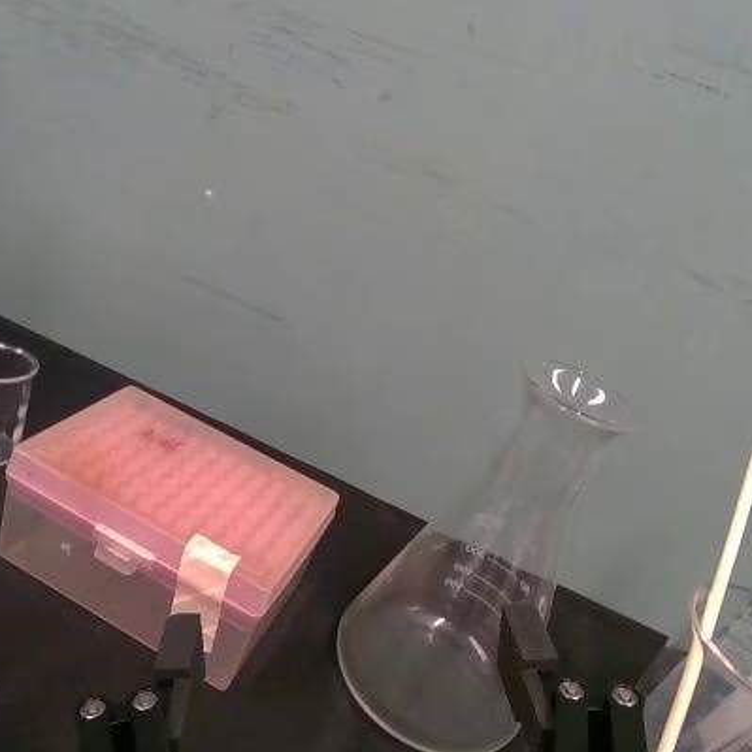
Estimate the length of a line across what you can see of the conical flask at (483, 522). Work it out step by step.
Actual size ≈ 15.5 cm
Opposite edges: (404, 742), (541, 364)
Apparent size = √((541 - 404)² + (742 - 364)²) = 402 px
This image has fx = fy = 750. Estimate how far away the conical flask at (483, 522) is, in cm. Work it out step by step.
Depth = focal length · actual size / apparent size = 750 · 15.5 / 402 = 28.9 cm
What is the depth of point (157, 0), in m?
0.650
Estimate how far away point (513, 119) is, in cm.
58.9
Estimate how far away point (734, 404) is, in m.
0.603
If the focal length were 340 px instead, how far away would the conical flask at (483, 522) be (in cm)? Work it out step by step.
Depth = focal length · actual size / apparent size = 340 · 15.5 / 402 = 13.1 cm
